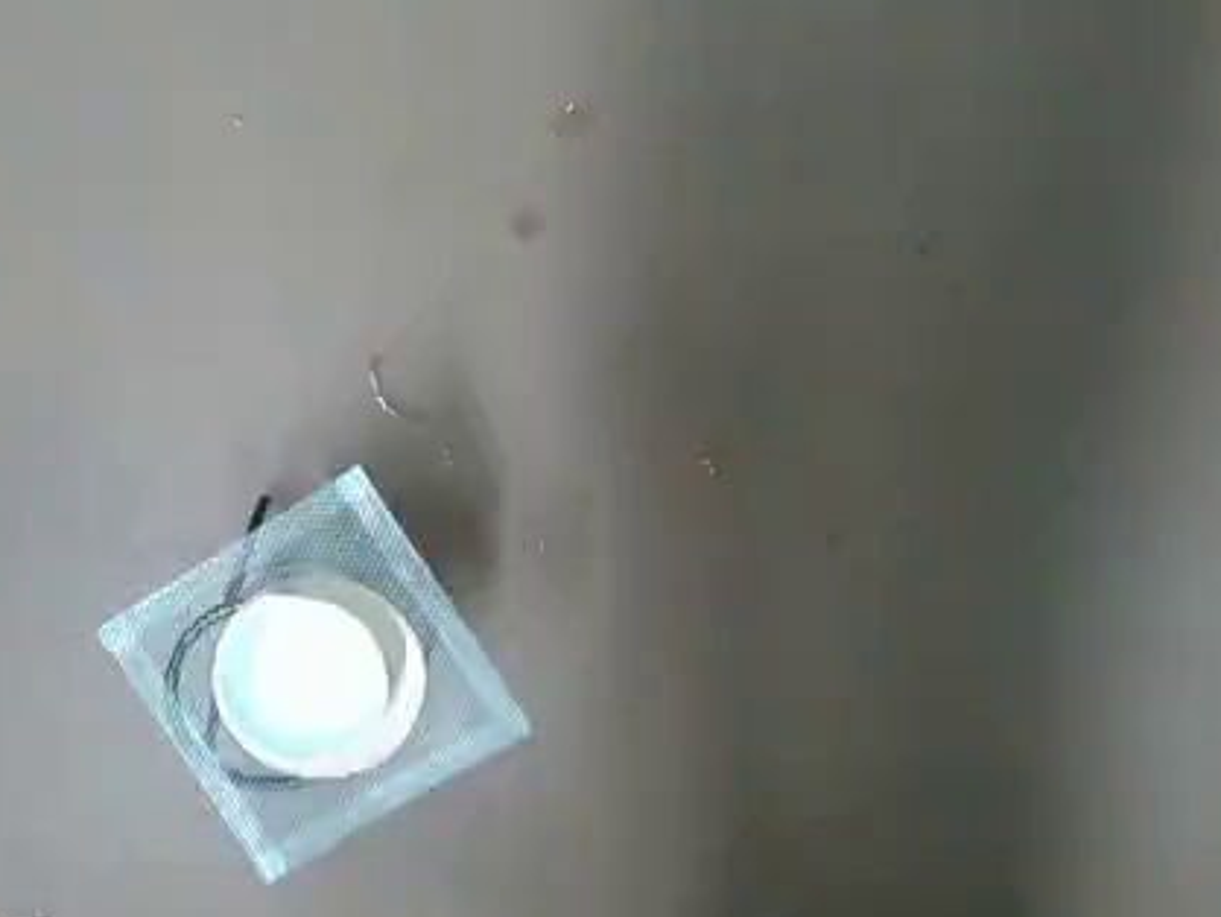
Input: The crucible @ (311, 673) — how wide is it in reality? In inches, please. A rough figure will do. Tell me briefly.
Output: Edge to edge, the crucible @ (311, 673) spans 3 inches.
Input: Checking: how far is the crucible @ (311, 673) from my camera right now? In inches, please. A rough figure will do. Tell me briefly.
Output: Measured from the camera, the crucible @ (311, 673) is 17 inches away.
